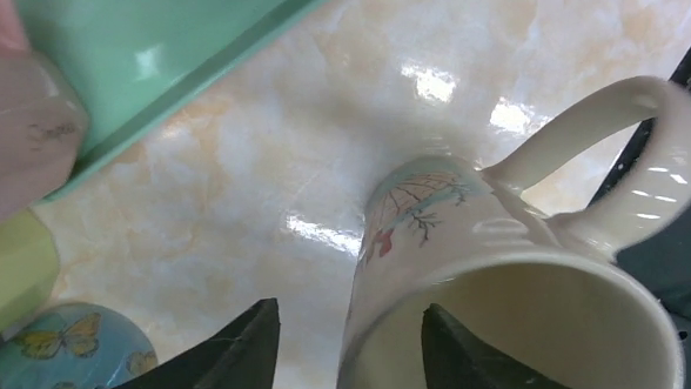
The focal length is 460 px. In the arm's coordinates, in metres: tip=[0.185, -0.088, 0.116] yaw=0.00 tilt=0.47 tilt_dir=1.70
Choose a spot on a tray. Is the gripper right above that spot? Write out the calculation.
Tray: pixel (139, 41)
Where the gripper would land: (347, 315)
Error right in the picture ~ -0.105 m
Error up in the picture ~ 0.086 m
Picture right, in the arm's axes = (cos(yaw), sin(yaw)) = (cos(0.00), sin(0.00)) = (1.000, 0.000)
Picture up, in the arm's axes = (-sin(yaw), cos(yaw)) = (0.000, 1.000)
Move = error right * picture right + error up * picture up = -0.105 * (1.000, 0.000) + 0.086 * (0.000, 1.000) = (-0.105, 0.086) m
Target = tip + move = (0.185, -0.088) + (-0.105, 0.086) = (0.080, -0.002) m
Distance to move = sqrt((-0.105)**2 + 0.086**2) = 0.136 m
Lined up (within 0.02 m)? 0.136 >= 0.02, so no
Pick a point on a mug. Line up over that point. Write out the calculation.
Mug: pixel (579, 317)
Where the gripper would land: (347, 315)
Error right in the picture ~ 0.074 m
Error up in the picture ~ 0.001 m
Picture right, in the arm's axes = (cos(yaw), sin(yaw)) = (cos(0.00), sin(0.00)) = (1.000, 0.000)
Picture up, in the arm's axes = (-sin(yaw), cos(yaw)) = (0.000, 1.000)
Move = error right * picture right + error up * picture up = 0.074 * (1.000, 0.000) + 0.001 * (0.000, 1.000) = (0.074, 0.001) m
Target = tip + move = (0.185, -0.088) + (0.074, 0.001) = (0.259, -0.087) m
Distance to move = sqrt(0.074**2 + 0.001**2) = 0.074 m
Lined up already (within 0.02 m)? 0.074 >= 0.02, so no
